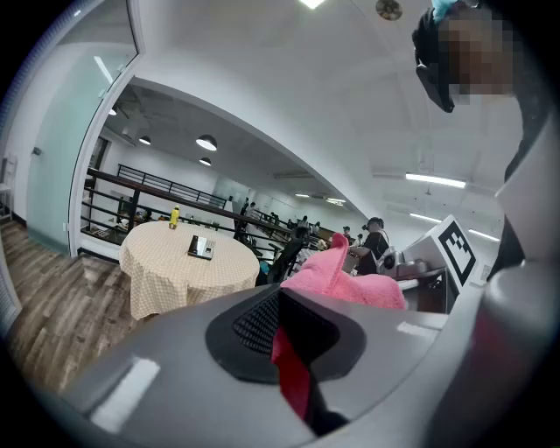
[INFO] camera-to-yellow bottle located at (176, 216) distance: 1.06 m
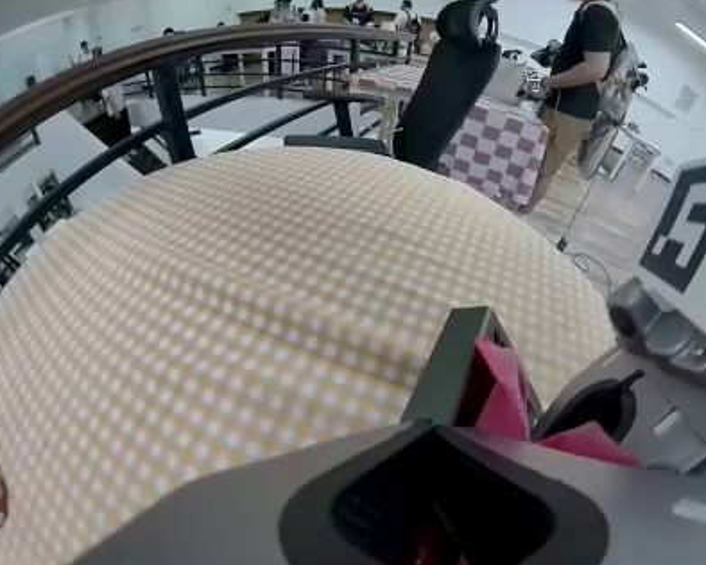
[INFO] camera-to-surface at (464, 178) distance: 1.36 m
